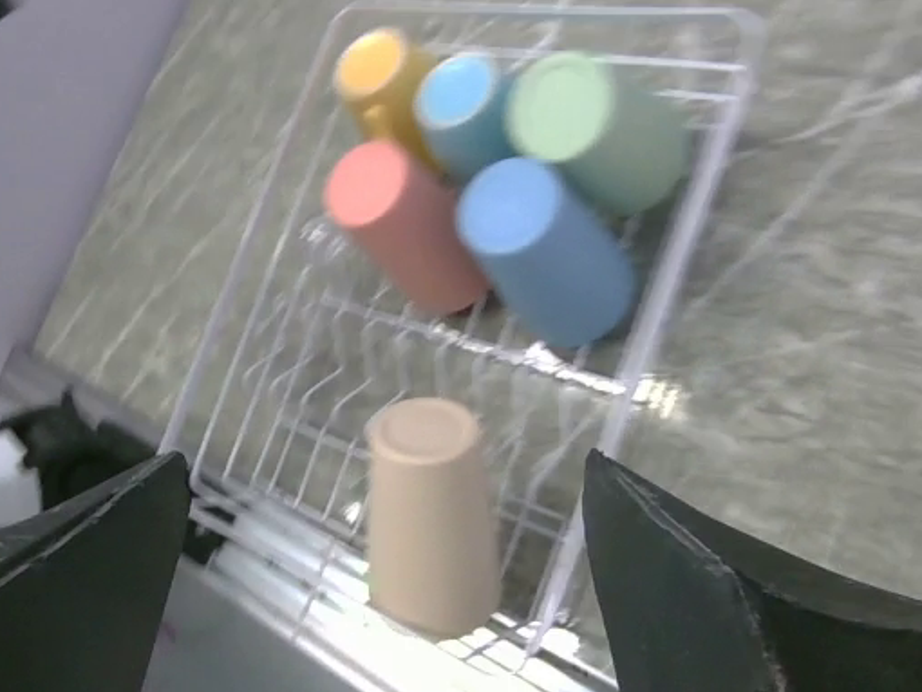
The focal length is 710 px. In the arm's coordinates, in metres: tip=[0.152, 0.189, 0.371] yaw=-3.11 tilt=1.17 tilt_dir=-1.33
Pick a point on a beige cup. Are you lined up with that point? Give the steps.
Beige cup: pixel (434, 553)
Spot straight below the gripper: (657, 536)
Gap right in the picture ≈ -0.097 m
Gap up in the picture ≈ -0.012 m
Picture right, in the arm's axes = (cos(yaw), sin(yaw)) = (cos(-3.11), sin(-3.11)) = (-1.000, -0.032)
Picture up, in the arm's axes = (-sin(yaw), cos(yaw)) = (0.032, -1.000)
Move = gap right * picture right + gap up * picture up = -0.097 * (-1.000, -0.032) + (-0.012) * (0.032, -1.000) = (0.097, 0.015) m
New position = tip + move = (0.152, 0.189) + (0.097, 0.015) = (0.249, 0.204) m
Length of the move = sqrt(0.097^2 + 0.015^2) = 0.098 m
Lined up (within 0.02 m)? 0.098 >= 0.02, so no
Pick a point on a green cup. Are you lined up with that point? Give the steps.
Green cup: pixel (615, 138)
Spot straight below the gripper: (657, 536)
Gap right in the picture ≈ 0.017 m, ignoring height (the point only appears left of the landing spot because of the viewpoint)
Gap up in the picture ≈ 0.209 m
Picture right, in the arm's axes = (cos(yaw), sin(yaw)) = (cos(-3.11), sin(-3.11)) = (-1.000, -0.032)
Picture up, in the arm's axes = (-sin(yaw), cos(yaw)) = (0.032, -1.000)
Move = gap right * picture right + gap up * picture up = 0.017 * (-1.000, -0.032) + 0.209 * (0.032, -1.000) = (-0.010, -0.210) m
New position = tip + move = (0.152, 0.189) + (-0.010, -0.210) = (0.142, -0.021) m
Length of the move = sqrt((-0.010)^2 + (-0.210)^2) = 0.210 m
Lined up (within 0.02 m)? 0.210 >= 0.02, so no
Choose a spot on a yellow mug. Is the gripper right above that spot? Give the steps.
Yellow mug: pixel (382, 69)
Spot straight below the gripper: (657, 536)
Gap right in the picture ≈ -0.140 m
Gap up in the picture ≈ 0.321 m
Picture right, in the arm's axes = (cos(yaw), sin(yaw)) = (cos(-3.11), sin(-3.11)) = (-1.000, -0.032)
Picture up, in the arm's axes = (-sin(yaw), cos(yaw)) = (0.032, -1.000)
Move = gap right * picture right + gap up * picture up = -0.140 * (-1.000, -0.032) + 0.321 * (0.032, -1.000) = (0.150, -0.317) m
New position = tip + move = (0.152, 0.189) + (0.150, -0.317) = (0.302, -0.128) m
Length of the move = sqrt(0.150^2 + (-0.317)^2) = 0.351 m
Lined up (within 0.02 m)? 0.351 >= 0.02, so no
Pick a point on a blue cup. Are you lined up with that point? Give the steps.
Blue cup: pixel (555, 262)
Spot straight below the gripper: (657, 536)
Gap right in the picture ≈ -0.023 m
Gap up in the picture ≈ 0.148 m
Picture right, in the arm's axes = (cos(yaw), sin(yaw)) = (cos(-3.11), sin(-3.11)) = (-1.000, -0.032)
Picture up, in the arm's axes = (-sin(yaw), cos(yaw)) = (0.032, -1.000)
Move = gap right * picture right + gap up * picture up = -0.023 * (-1.000, -0.032) + 0.148 * (0.032, -1.000) = (0.028, -0.147) m
New position = tip + move = (0.152, 0.189) + (0.028, -0.147) = (0.180, 0.042) m
Length of the move = sqrt(0.028^2 + (-0.147)^2) = 0.150 m
Lined up (within 0.02 m)? 0.150 >= 0.02, so no
